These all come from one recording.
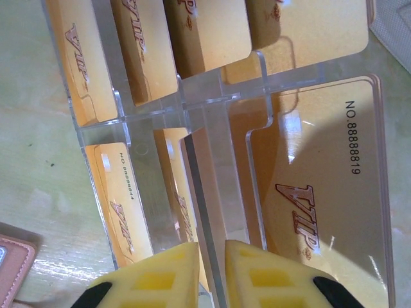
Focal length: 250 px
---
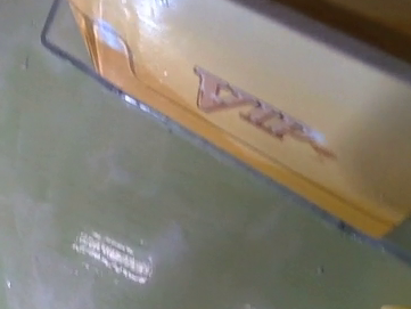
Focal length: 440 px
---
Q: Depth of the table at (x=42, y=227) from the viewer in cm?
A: It's 13.8 cm away.
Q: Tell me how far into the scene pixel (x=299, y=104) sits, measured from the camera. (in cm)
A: Maybe 8.1 cm.
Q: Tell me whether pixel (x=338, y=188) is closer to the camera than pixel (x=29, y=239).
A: yes
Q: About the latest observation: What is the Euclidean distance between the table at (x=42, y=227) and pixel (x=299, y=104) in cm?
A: Straight line: 9.5 cm.
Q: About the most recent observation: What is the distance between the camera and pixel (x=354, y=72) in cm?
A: Approximately 6.7 cm.
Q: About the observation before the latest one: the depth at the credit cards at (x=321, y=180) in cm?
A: Roughly 9.3 cm from the viewpoint.
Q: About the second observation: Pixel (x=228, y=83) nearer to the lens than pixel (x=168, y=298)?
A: yes
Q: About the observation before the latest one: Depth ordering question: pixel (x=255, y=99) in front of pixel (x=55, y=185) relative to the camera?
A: yes
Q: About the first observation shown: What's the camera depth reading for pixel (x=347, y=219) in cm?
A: Estimated at 9.0 cm.
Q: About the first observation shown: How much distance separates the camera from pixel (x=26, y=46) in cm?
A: The depth is 14.5 cm.
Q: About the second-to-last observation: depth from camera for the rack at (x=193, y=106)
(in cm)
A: About 10.8 cm.
